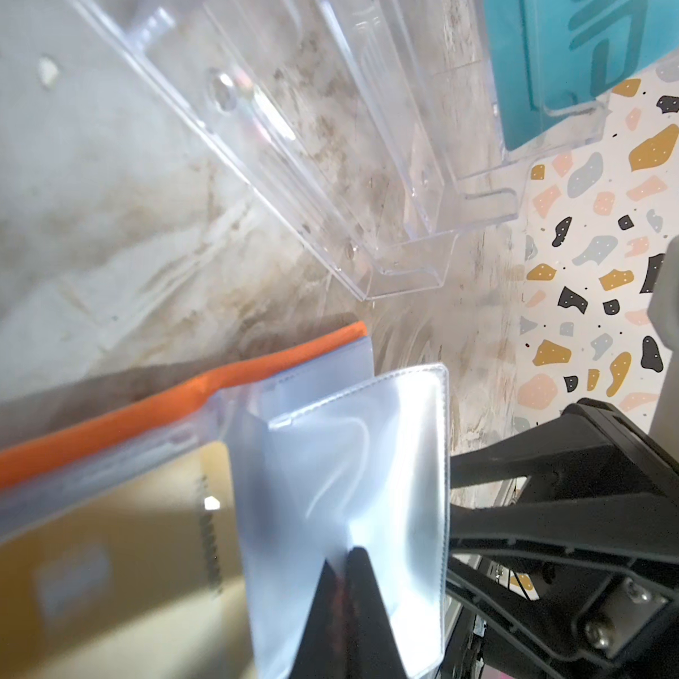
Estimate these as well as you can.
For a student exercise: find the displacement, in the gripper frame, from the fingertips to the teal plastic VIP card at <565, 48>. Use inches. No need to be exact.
Right 2 inches, up 4 inches, forward 3 inches.
